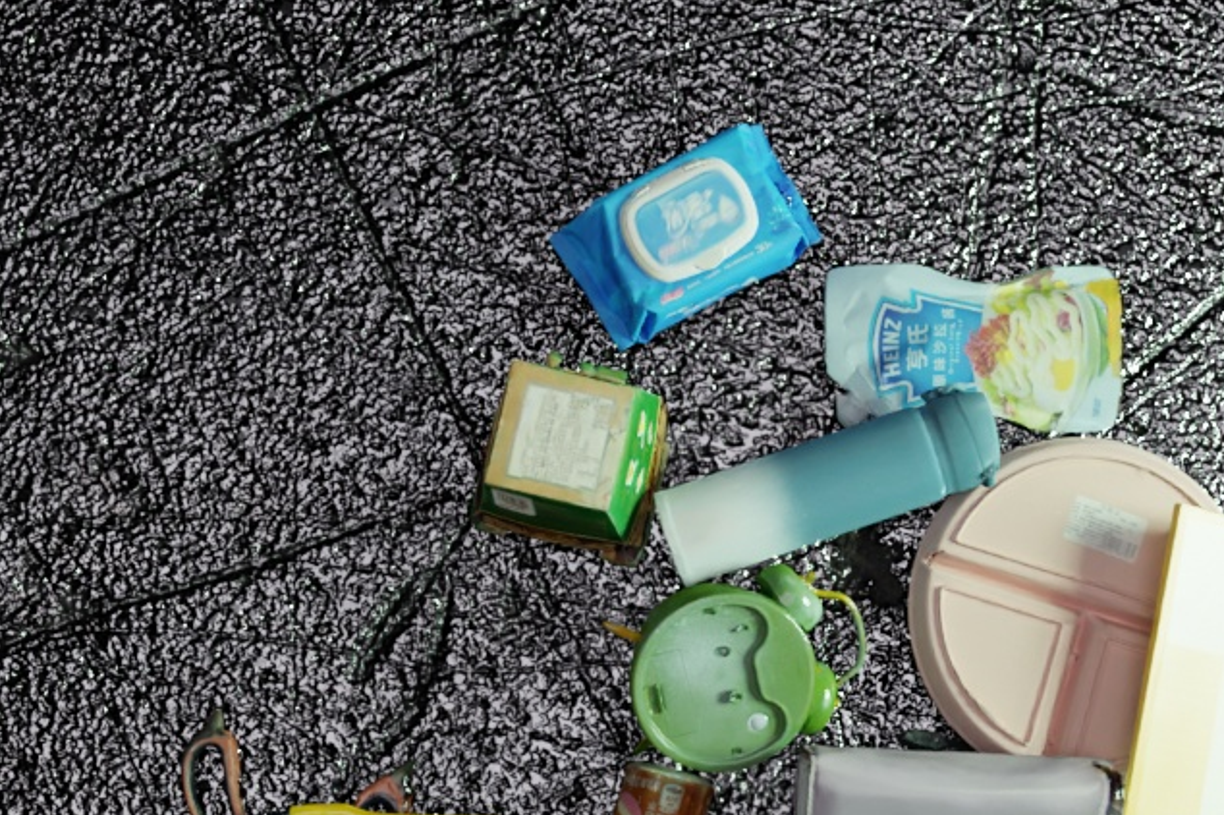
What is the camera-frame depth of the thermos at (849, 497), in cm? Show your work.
Edges: (667, 545), (997, 425)
Physical span parallel to the image plane ≈ 22.2 cm
Span in pixels = sqrt((997 - 667)^2 + (545 - 425)^2) = 351 px
Focal length ≈ 1770 px
Depth = focal length * physical span / span in pixels = 1770 * 22.2 / 351 = 111.9 cm
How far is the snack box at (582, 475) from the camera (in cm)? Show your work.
Edges: (602, 370), (556, 544)
Physical span parallel to the image plane ≈ 11.2 cm
Span in pixels = sqrt((602 - 556)^2 + (544 - 370)^2) = 180 px
Depth = focal length * physical span / span in pixels = 1770 * 11.2 / 180 = 110.1 cm
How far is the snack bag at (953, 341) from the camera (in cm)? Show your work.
Edges: (823, 345), (1121, 349)
Physical span parallel to the image plane ≈ 19.3 cm
Span in pixels = sqrt((1121 - 823)^2 + (349 - 345)^2) = 298 px
Depth = focal length * physical span / span in pixels = 1770 * 19.3 / 298 = 114.6 cm
